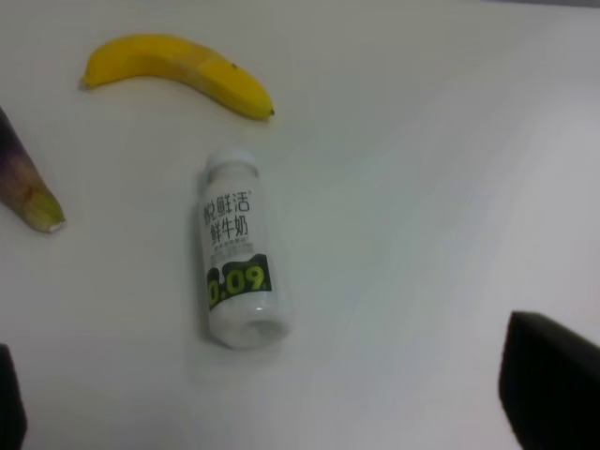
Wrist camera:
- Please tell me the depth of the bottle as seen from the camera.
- ~35.2 cm
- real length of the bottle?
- ~14.9 cm
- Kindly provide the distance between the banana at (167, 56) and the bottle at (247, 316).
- ~27.6 cm
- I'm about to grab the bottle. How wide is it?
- ~4.6 cm
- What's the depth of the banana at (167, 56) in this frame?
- ~51.2 cm
